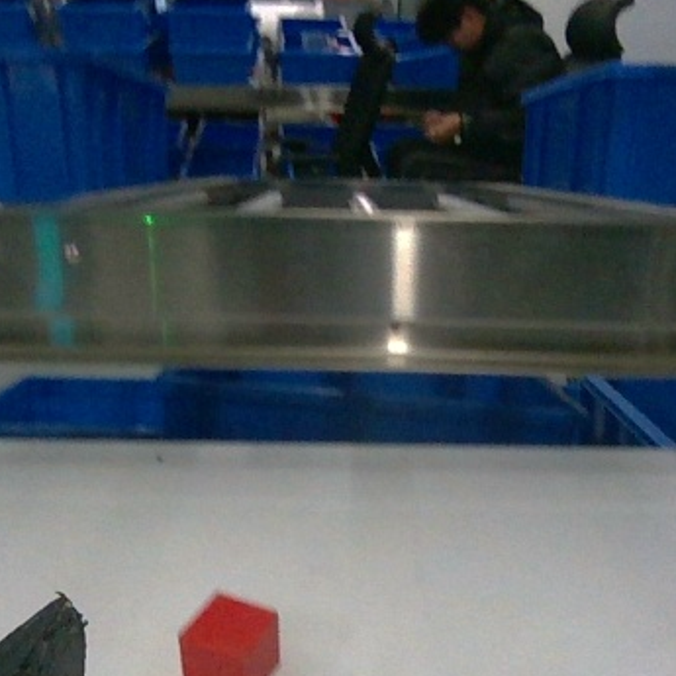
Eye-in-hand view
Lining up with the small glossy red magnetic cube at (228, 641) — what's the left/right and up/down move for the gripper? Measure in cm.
Left by 6.2 centimeters, down by 18.3 centimeters.

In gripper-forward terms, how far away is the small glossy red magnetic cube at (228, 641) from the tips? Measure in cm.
19.0 centimeters.

